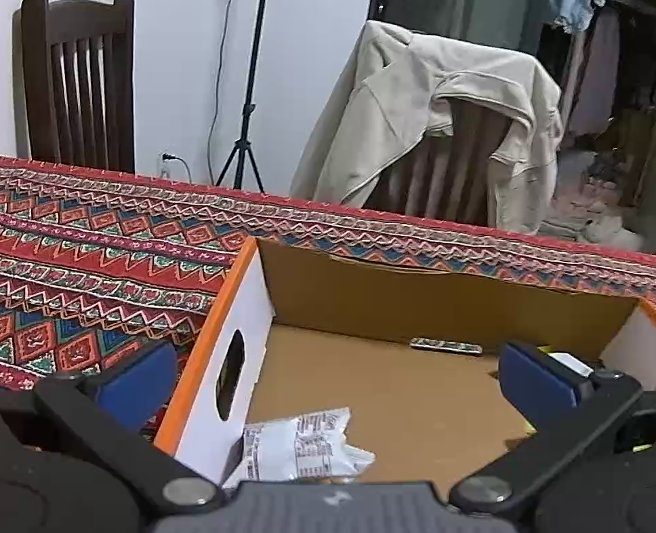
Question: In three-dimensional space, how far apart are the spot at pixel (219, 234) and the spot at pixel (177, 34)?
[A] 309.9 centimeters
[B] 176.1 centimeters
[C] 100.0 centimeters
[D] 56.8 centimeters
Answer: [C]

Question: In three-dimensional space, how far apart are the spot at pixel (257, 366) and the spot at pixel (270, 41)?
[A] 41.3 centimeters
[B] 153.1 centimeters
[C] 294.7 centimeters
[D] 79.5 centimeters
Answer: [B]

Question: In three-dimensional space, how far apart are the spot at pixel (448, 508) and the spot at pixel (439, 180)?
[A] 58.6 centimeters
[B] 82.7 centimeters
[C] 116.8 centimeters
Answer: [C]

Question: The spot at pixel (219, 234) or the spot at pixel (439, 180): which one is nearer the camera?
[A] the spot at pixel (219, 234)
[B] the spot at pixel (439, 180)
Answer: [A]

